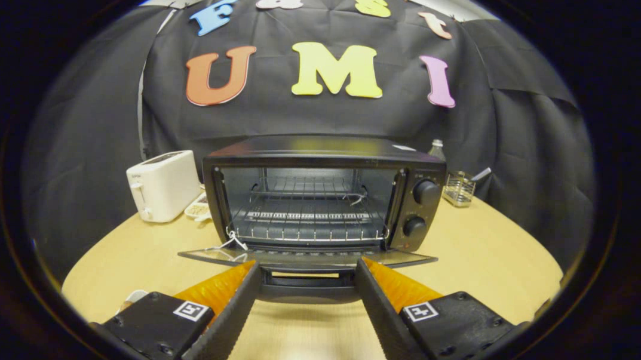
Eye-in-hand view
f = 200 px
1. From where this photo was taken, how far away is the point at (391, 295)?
85 mm
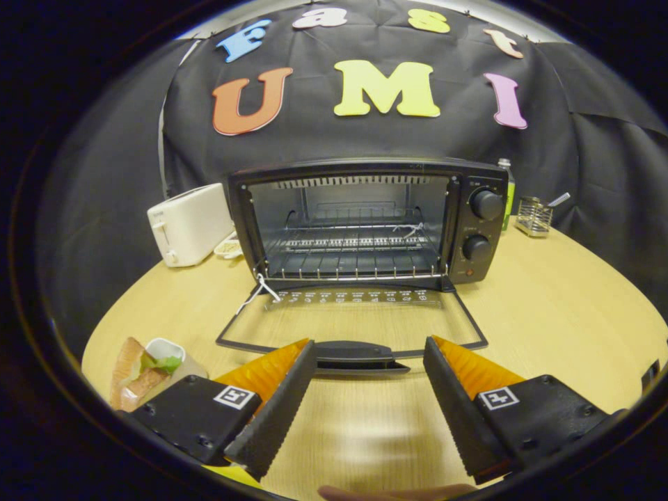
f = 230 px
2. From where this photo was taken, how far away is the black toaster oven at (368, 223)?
469 mm
